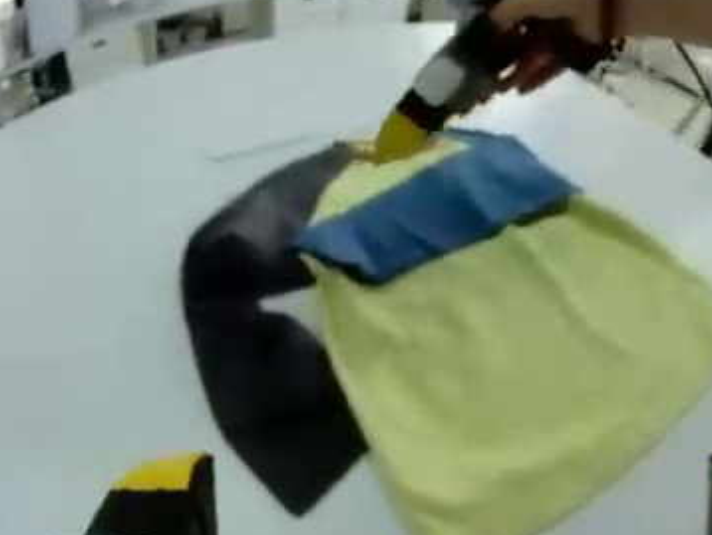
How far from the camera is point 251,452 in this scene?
0.751 feet

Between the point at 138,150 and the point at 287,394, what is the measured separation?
44.6 cm

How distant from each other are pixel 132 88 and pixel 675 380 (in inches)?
38.65

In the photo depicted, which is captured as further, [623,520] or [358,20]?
[358,20]

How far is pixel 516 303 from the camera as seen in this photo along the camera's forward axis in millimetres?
299

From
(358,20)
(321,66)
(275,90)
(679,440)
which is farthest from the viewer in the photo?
(358,20)

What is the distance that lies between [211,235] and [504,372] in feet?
0.833

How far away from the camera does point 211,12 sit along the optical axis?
12.472 ft

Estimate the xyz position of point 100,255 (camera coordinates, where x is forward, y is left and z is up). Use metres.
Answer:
(0.364, 0.257, 0.014)

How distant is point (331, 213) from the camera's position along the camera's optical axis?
15.15 inches

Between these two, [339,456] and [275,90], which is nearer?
[339,456]

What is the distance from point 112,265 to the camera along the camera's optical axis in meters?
0.353

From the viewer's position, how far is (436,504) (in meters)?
0.198

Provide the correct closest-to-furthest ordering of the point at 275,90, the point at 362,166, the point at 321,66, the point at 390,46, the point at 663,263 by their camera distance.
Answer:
the point at 663,263 < the point at 362,166 < the point at 275,90 < the point at 321,66 < the point at 390,46

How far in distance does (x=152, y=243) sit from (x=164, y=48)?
14.607 ft

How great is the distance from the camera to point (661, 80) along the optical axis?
12.067 feet

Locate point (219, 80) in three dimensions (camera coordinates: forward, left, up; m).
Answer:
(0.704, 0.268, 0.338)

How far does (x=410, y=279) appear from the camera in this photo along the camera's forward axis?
0.322 metres

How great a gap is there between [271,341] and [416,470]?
13.0 cm

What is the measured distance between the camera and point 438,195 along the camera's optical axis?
39.6 cm

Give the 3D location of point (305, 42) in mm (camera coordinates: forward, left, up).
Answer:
(877, 142, 510)

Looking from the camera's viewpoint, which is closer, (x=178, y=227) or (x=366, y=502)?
(x=366, y=502)

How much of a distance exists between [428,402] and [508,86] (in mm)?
224
